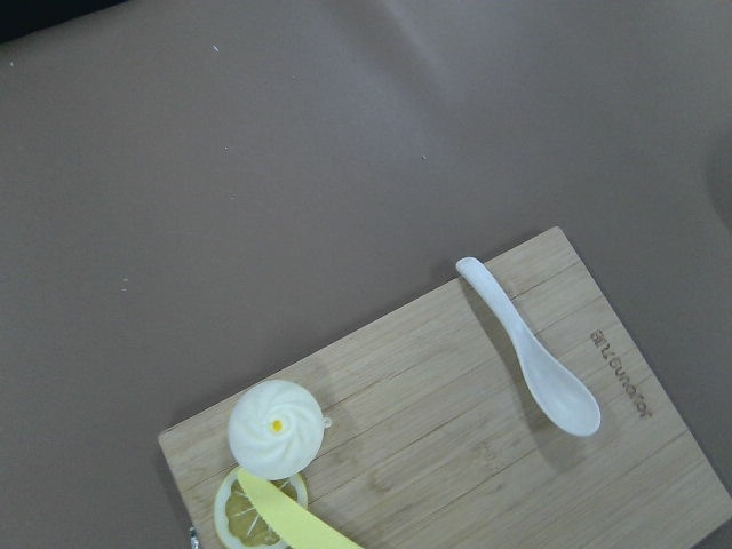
nearer to lens (the spot at pixel (378,237) / the spot at pixel (480,504)) ... spot at pixel (480,504)
the spot at pixel (424,460)/the spot at pixel (50,32) farther from lens ... spot at pixel (50,32)
the spot at pixel (363,278) distance to camera (centimetres) ... 40.6
